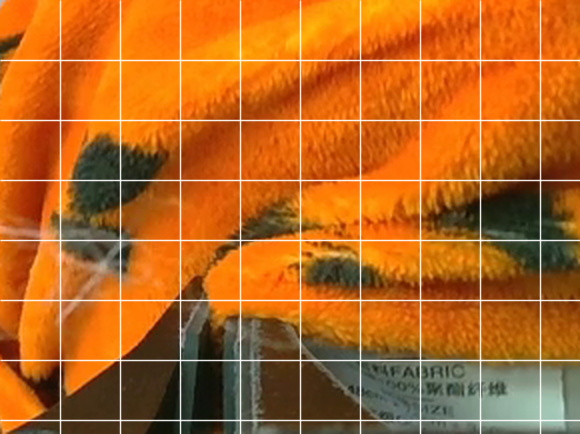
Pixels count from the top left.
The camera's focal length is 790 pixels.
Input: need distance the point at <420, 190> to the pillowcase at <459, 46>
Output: 2.0 cm
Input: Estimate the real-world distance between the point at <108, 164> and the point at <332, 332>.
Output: 4.8 cm
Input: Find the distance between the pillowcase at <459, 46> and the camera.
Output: 10.5 cm
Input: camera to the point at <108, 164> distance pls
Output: 13.3 cm
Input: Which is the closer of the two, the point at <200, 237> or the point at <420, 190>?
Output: the point at <420, 190>
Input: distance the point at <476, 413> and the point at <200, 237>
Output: 5.4 cm
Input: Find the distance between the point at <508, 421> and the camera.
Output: 12.9 cm
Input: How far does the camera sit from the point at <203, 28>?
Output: 13.0 cm
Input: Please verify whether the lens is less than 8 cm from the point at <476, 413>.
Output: no
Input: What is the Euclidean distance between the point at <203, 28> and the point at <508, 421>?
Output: 8.2 cm
